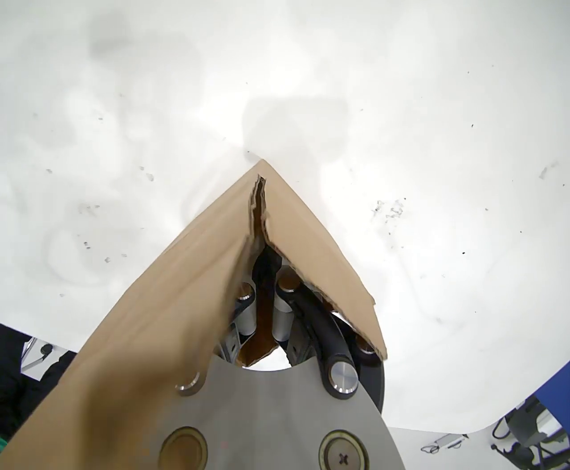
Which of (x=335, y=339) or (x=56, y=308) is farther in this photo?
(x=56, y=308)

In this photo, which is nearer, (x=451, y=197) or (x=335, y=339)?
(x=335, y=339)

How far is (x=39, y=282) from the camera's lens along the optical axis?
0.204 meters

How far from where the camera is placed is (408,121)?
145 millimetres

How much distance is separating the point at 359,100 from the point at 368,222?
0.301 feet

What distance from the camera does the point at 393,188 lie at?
0.538 ft

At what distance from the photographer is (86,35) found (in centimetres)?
12.5

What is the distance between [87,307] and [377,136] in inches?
12.21

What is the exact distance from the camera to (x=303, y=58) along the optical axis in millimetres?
132

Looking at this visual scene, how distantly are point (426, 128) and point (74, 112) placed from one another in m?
0.253

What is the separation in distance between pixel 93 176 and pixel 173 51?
109 mm

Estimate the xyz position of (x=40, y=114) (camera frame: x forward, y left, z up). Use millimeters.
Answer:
(144, 168, 87)

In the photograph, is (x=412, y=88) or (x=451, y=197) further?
(x=451, y=197)

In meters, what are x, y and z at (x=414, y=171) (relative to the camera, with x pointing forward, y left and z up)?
(0.158, -0.110, 0.047)

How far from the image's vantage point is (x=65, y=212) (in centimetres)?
17.4

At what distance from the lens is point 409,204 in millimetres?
168

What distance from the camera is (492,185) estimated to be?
160 mm

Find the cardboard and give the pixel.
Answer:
[187,285]
